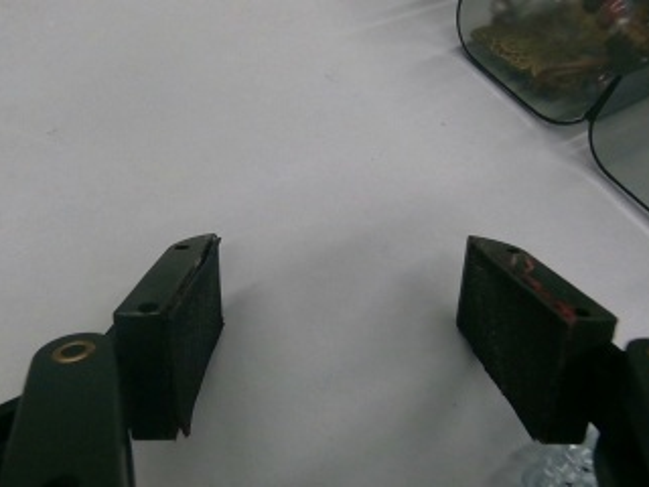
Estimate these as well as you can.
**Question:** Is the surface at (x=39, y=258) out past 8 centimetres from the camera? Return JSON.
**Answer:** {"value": true}

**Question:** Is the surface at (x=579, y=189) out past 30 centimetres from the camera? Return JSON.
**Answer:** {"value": false}

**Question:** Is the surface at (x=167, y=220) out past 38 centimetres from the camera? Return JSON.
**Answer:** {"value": false}

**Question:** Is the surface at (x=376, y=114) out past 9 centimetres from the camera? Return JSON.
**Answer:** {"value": true}

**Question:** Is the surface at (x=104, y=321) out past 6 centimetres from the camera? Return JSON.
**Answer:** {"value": true}

